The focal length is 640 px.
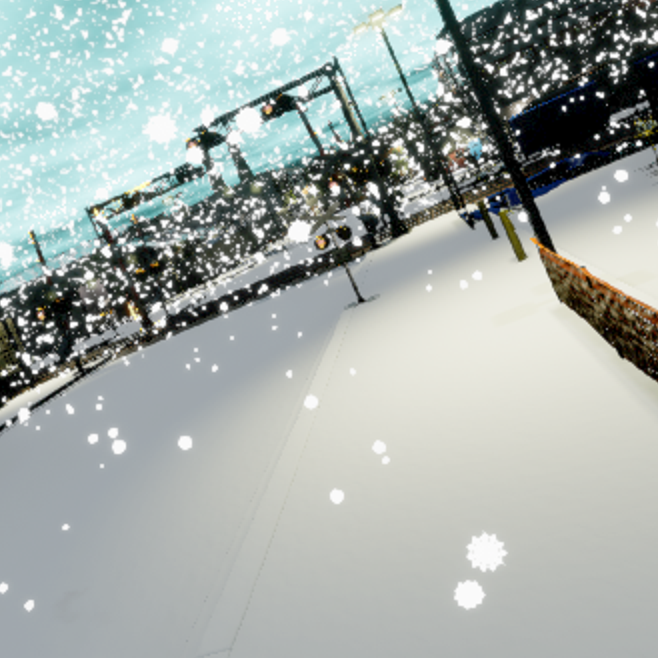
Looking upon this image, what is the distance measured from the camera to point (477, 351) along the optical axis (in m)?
9.81

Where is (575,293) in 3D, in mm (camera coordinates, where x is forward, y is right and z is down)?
(8435, 3142, -532)

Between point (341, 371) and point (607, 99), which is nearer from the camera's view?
point (341, 371)

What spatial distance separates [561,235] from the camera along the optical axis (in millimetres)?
15923

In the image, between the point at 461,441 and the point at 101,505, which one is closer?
the point at 461,441

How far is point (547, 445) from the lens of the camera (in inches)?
251

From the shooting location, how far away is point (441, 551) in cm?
549

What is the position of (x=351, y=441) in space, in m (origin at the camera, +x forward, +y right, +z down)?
(8.52, 0.25, 1.35)

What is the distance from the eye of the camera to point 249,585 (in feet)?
20.4

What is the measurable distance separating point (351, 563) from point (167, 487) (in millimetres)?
5681

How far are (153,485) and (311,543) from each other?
217 inches

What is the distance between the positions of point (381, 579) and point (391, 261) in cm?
1848

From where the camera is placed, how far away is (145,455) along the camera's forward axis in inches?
522

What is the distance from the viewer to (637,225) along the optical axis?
44.8 feet

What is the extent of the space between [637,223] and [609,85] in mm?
30330

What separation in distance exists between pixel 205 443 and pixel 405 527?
6881 millimetres

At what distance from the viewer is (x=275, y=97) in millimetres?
29788

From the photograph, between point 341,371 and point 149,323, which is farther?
point 149,323

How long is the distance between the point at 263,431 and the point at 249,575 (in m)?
5.12

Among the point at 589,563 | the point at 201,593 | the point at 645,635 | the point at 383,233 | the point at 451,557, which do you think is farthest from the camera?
the point at 383,233

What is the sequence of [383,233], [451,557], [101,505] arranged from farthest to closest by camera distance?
[383,233]
[101,505]
[451,557]

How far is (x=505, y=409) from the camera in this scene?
7505mm

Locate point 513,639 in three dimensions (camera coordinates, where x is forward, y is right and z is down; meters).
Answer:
(4.33, 1.11, 1.84)
